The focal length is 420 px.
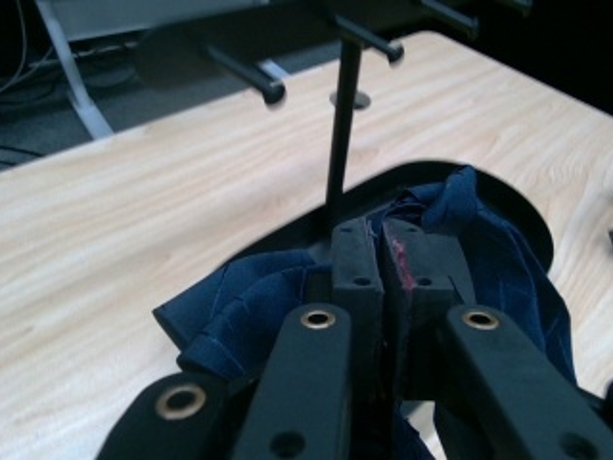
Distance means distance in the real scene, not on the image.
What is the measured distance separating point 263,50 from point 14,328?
0.248m

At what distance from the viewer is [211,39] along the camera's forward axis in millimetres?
153

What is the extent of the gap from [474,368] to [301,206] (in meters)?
0.315

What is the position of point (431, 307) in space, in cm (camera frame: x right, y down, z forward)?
(2.4, 1.5, 7.7)

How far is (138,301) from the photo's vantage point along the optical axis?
29.9 centimetres

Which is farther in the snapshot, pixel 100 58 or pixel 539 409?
pixel 100 58

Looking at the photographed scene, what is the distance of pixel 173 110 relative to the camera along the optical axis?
1.560m

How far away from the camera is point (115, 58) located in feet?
5.868

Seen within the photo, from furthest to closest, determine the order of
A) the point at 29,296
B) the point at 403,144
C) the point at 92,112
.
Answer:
the point at 92,112, the point at 403,144, the point at 29,296

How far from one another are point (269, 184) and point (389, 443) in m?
0.317

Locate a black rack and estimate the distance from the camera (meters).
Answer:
[340,135], 0.259 meters

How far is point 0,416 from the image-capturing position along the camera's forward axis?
24.7 centimetres

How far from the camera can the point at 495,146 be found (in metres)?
0.441

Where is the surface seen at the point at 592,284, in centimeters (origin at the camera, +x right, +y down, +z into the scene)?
(23.3, 4.4, 32.1)

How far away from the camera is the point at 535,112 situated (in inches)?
19.43

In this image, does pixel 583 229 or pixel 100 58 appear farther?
pixel 100 58

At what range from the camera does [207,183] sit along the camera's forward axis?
1.261ft

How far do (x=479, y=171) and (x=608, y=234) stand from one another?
5.23 inches
